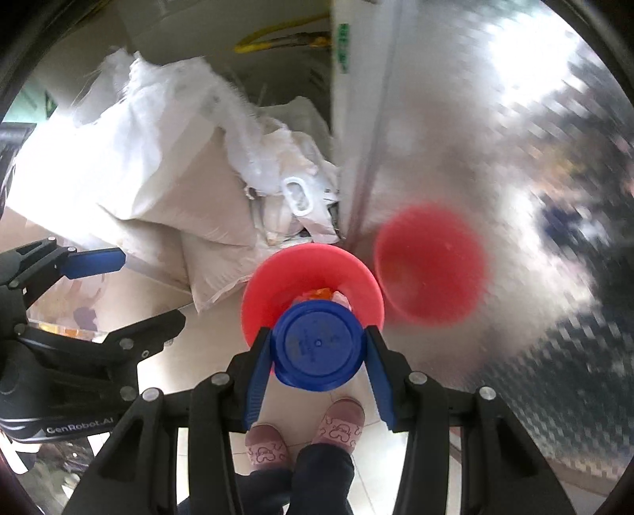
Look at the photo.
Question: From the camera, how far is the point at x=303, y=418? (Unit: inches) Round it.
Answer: ~20 in

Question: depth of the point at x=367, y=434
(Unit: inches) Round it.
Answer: ~19 in

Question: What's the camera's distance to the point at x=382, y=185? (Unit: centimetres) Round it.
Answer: ~22 cm

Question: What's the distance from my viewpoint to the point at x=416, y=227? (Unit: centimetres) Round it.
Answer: ~19 cm

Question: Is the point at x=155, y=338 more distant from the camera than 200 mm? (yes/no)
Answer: No

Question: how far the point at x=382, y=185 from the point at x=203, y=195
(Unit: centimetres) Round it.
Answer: ~24 cm

